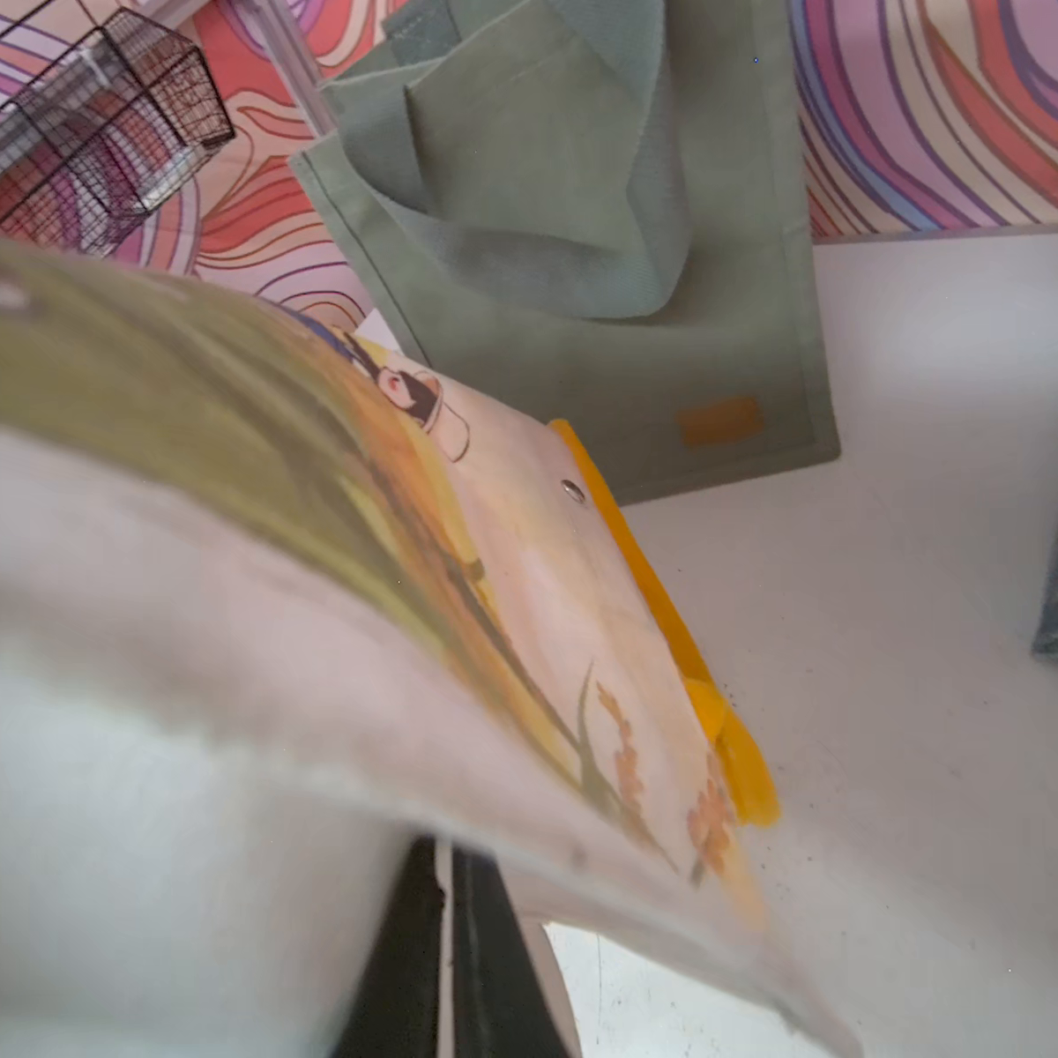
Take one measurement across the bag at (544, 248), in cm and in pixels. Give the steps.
Physical size ≈ 26.2 cm
Edges: (358, 270), (806, 218)
Size in pixels = √((806 − 358)² + (270 − 218)²) = 451 px
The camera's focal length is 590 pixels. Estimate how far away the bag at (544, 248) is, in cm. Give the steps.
Distance from the camera = focal length × physical size / size in pixels = 590 × 26.2 / 451 = 34.3 cm
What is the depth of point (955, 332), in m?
0.407
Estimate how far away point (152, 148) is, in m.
0.631
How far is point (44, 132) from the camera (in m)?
0.575
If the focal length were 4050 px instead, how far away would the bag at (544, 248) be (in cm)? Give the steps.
Distance from the camera = focal length × physical size / size in pixels = 4050 × 26.2 / 451 = 235.3 cm
